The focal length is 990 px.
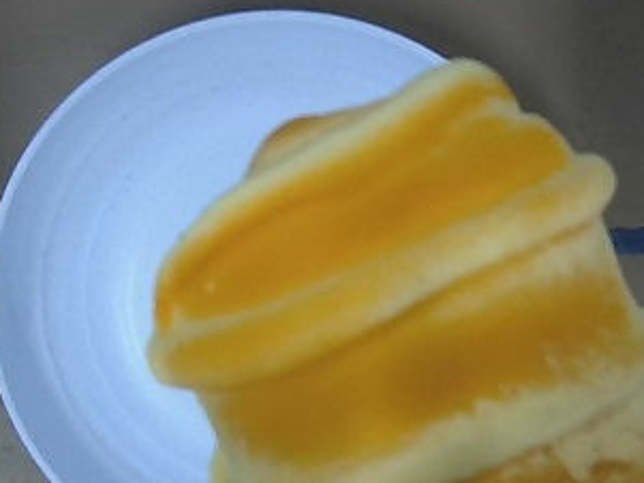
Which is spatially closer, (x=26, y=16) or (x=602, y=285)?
(x=602, y=285)

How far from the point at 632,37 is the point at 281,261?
0.258 meters

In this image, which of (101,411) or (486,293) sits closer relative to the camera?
(486,293)

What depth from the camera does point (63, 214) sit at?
0.344 m

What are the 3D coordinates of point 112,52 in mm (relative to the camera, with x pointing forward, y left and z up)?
(347, 70, 63)

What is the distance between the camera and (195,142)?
345 millimetres

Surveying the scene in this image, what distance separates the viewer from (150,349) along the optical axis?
142 mm

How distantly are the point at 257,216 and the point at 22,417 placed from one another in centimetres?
23.3

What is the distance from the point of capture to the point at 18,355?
341 millimetres

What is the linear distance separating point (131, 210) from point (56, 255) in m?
0.029

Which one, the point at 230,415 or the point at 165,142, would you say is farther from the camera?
the point at 165,142

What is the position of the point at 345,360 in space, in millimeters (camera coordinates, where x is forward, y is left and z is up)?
(127, -3, -15)

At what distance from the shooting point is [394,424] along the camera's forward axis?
12.4 cm

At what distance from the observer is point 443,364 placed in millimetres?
125

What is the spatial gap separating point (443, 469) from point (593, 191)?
0.042 m

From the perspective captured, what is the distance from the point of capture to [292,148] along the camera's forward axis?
139 millimetres

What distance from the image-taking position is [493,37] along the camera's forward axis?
0.348 m

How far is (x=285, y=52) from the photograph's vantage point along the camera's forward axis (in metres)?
0.331

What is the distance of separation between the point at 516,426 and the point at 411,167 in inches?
1.43

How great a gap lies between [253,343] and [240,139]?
22.3 cm

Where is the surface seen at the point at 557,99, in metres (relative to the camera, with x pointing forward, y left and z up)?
(0.352, -0.084, 0.051)
